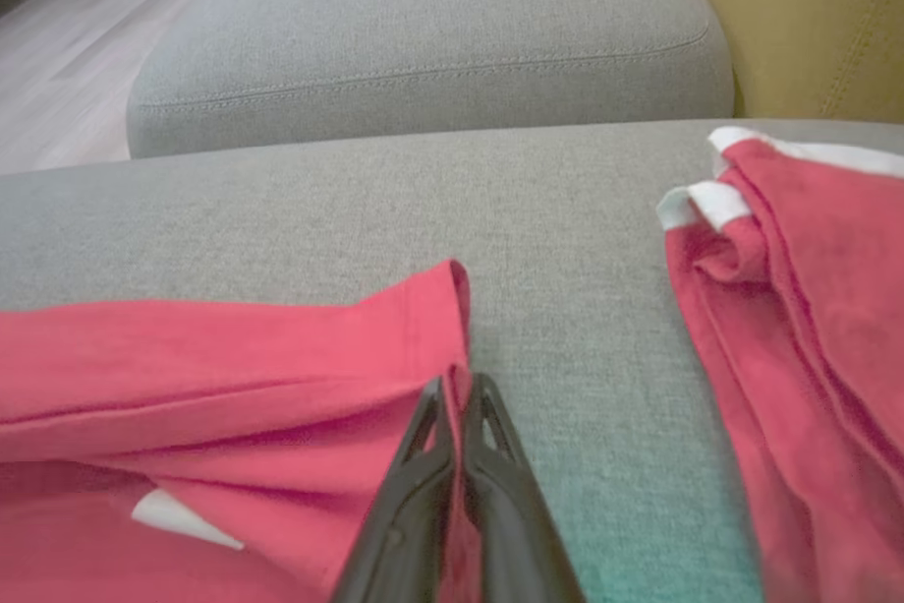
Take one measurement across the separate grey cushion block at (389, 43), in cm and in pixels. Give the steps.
Physical span: about 49.4 cm
Endpoints: (148, 60), (717, 21)
Span in pixels = sqrt((717 - 148)^2 + (60 - 21)^2) = 570 px
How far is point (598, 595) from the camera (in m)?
0.11
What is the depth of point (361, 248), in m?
0.19
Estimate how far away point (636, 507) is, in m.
0.12
